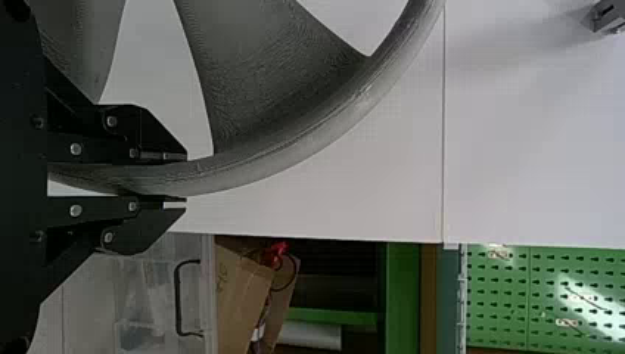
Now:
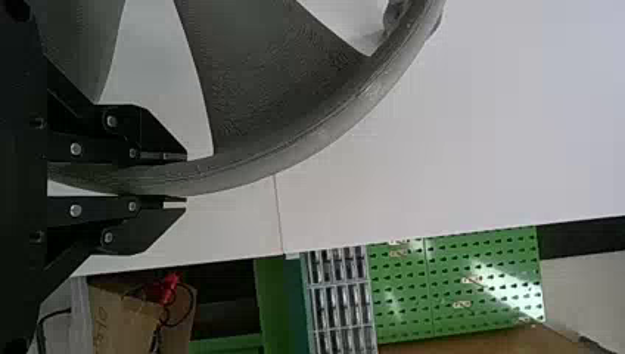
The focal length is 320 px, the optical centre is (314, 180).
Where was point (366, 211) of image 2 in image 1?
[542, 210]
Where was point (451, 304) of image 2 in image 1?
[554, 320]
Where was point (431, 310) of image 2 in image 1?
[527, 322]
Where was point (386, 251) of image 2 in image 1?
[484, 251]
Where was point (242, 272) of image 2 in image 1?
[331, 249]
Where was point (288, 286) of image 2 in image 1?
[440, 276]
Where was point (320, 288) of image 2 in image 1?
hidden
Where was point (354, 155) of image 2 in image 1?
[536, 148]
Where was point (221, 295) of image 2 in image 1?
[309, 269]
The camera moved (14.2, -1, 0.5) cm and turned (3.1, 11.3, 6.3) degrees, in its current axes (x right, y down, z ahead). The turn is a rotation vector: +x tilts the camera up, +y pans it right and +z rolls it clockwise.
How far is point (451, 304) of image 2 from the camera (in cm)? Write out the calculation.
Same point in image 1: (554, 320)
Lens distortion: small
Without the rotation = (554, 320) rotated by (-3.1, -11.3, -6.3) degrees = (484, 301)
Parallax in x = 484 - 451 = 33 px
Pixels from centre = 484 - 314 = 170 px
Depth = (focal length * move right - pixels from centre * move ahead) / parallax = (320 * 14.2 - 170 * 0.5) / 33 = (4544 - 85) / 33 = 4459 / 33 = 135.1 cm
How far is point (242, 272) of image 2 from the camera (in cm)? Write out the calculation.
Same point in image 1: (331, 249)
Lens distortion: small
Without the rotation = (331, 249) rotated by (-3.1, -11.3, -6.3) degrees = (276, 269)
Parallax in x = 276 - 242 = 34 px
Pixels from centre = 276 - 314 = -38 px
Depth = (focal length * move right - pixels from centre * move ahead) / parallax = (320 * 14.2 - (-38) * 0.5) / 34 = (4544 - (-19)) / 34 = 4563 / 34 = 134.2 cm
